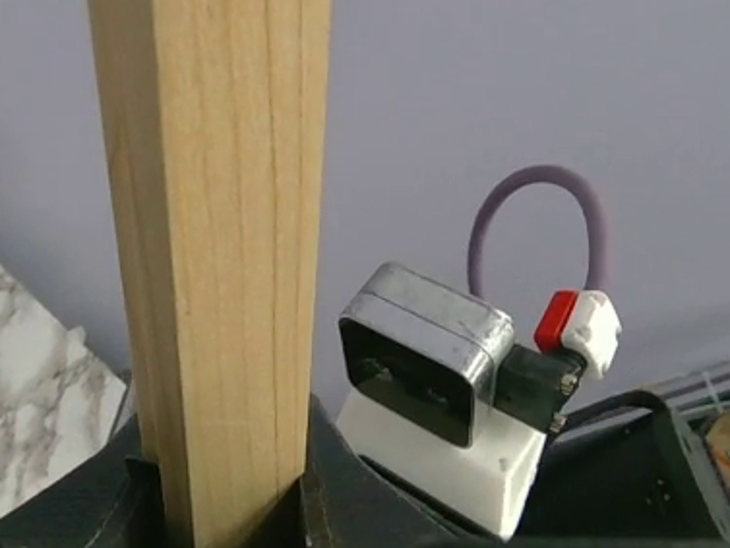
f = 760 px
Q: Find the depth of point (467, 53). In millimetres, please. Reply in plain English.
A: The range from the camera to point (467, 53) is 619 millimetres.
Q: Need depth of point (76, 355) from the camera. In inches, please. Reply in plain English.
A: Relative to the camera, point (76, 355) sits at a depth of 28.8 inches.
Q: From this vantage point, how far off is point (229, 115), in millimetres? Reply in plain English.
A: The distance between the lens and point (229, 115) is 69 millimetres.
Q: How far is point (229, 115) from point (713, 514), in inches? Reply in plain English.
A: The direct distance between point (229, 115) and point (713, 514) works out to 10.0 inches.
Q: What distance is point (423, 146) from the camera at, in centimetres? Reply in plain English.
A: The distance between the lens and point (423, 146) is 66.3 centimetres.
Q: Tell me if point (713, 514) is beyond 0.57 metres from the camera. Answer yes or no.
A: No.
